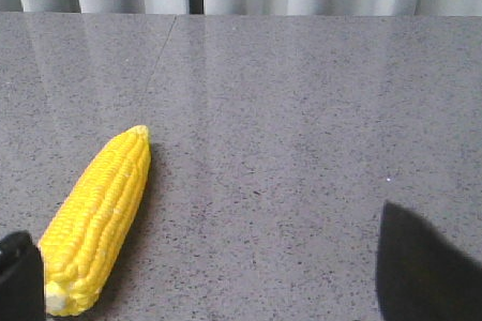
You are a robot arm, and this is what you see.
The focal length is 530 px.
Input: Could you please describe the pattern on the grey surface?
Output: It has a fine speckled pattern of lighter and darker flecks.
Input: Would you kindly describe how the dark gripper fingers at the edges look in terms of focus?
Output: Blurry and out of focus.
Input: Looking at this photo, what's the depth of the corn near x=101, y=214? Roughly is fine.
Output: 13 inches
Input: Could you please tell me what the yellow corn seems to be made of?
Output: It seems to be made of plastic, like a toy.
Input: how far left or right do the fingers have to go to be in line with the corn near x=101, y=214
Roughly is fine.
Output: 3 inches left
